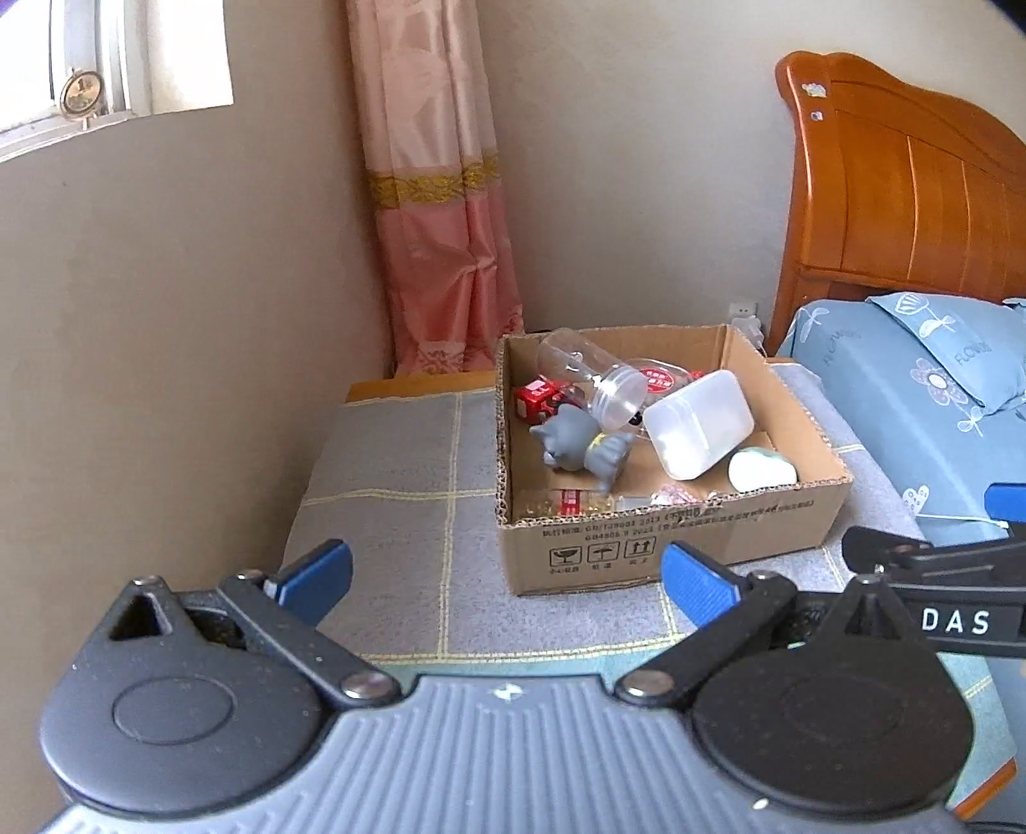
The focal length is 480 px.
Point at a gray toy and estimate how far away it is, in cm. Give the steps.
Location: (571, 435)
Endpoints: (540, 424), (623, 467)
Span in pixels = sqrt((623 - 540)^2 + (467 - 424)^2) = 93 px
Actual span ≈ 7.1 cm
Distance from the camera = focal length * actual span / span in pixels = 480 * 7.1 / 93 = 36.6 cm
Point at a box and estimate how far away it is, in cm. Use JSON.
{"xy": [610, 548], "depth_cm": 28.4}
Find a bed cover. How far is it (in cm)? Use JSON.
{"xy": [917, 401], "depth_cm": 61.1}
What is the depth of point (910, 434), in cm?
57.4
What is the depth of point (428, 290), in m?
0.81
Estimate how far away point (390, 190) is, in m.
0.67
